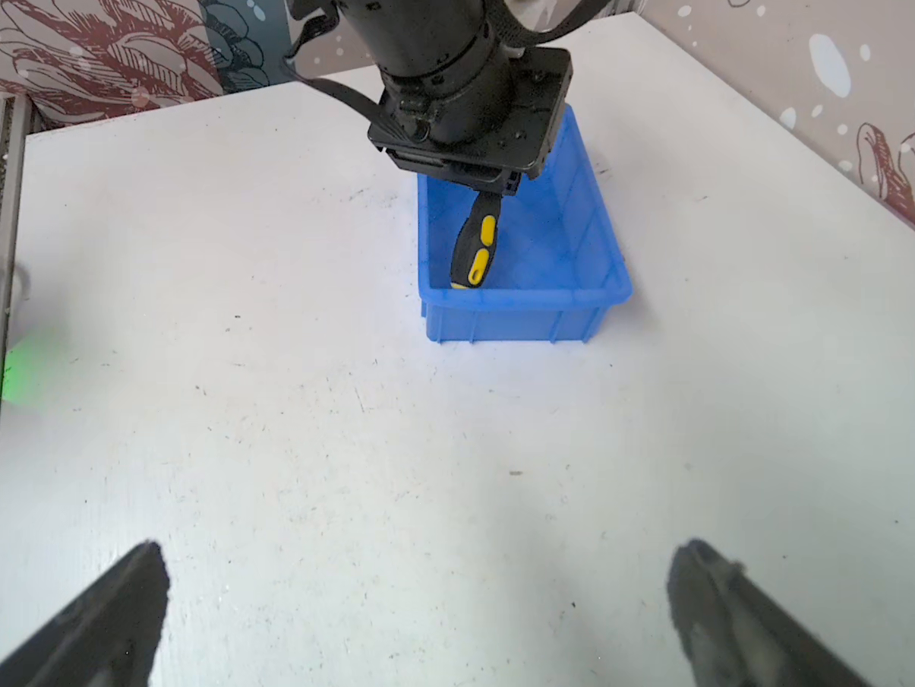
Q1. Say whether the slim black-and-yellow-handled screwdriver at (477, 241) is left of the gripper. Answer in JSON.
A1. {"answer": false}

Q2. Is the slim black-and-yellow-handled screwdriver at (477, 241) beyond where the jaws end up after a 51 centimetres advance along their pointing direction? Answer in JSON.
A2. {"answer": false}

